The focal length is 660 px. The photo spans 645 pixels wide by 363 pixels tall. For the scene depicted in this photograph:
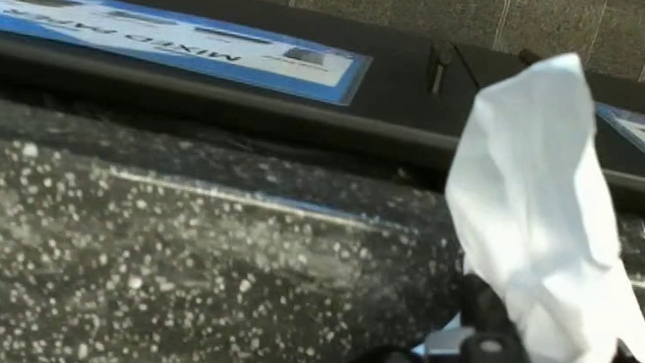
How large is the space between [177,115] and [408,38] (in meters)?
0.47

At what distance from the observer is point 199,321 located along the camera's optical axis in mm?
191

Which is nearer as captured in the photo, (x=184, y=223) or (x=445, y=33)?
(x=184, y=223)

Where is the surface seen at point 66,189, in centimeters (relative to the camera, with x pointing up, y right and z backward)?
(-0.2, -6.8, -18.3)

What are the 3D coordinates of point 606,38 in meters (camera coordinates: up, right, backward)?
(0.212, 0.422, -0.956)

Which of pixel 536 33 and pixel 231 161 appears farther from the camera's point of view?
pixel 536 33

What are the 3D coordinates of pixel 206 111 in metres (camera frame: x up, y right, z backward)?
(0.037, -0.061, -0.360)

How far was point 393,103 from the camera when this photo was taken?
400 mm

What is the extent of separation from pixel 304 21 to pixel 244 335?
577 mm

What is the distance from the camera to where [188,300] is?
0.19 meters

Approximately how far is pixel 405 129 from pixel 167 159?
0.18 meters

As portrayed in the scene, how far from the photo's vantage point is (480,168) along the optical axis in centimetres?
14.8

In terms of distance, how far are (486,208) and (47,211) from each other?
0.12 m

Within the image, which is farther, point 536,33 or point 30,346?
point 536,33

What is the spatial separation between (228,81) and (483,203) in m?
0.25

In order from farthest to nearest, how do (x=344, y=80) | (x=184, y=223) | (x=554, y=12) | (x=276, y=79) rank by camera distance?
(x=554, y=12) > (x=344, y=80) > (x=276, y=79) > (x=184, y=223)

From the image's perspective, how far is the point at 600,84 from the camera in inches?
29.33

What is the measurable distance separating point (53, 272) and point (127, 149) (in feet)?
0.13

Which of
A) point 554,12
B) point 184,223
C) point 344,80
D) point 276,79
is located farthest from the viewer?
point 554,12

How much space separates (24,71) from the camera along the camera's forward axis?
1.204ft

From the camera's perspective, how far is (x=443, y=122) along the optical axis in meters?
0.37

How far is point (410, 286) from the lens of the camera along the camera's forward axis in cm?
17.9

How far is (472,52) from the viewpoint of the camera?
796 mm
